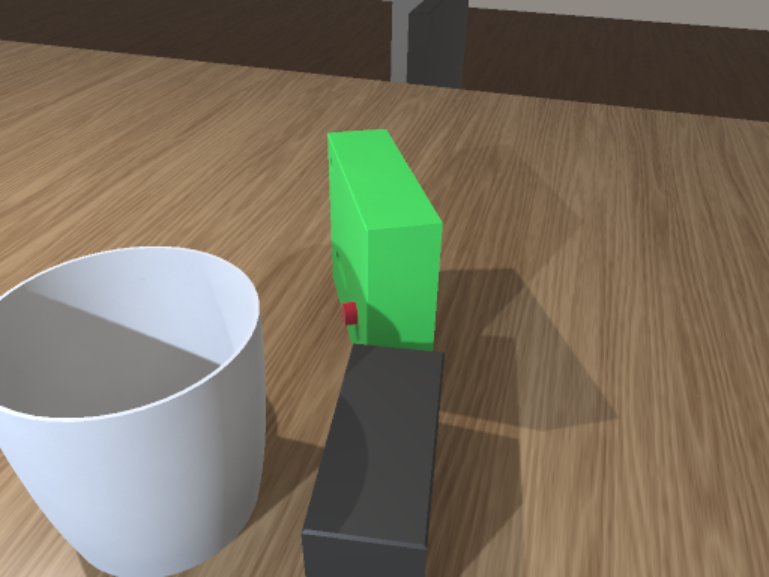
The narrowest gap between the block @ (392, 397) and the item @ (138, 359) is 26 mm.
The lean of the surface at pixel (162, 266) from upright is 0 deg.
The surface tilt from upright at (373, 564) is 0 deg.
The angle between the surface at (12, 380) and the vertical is 3 deg.
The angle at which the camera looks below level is 35 deg.
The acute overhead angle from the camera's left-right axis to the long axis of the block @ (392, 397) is 82 deg.
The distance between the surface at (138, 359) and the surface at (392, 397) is 119 mm.
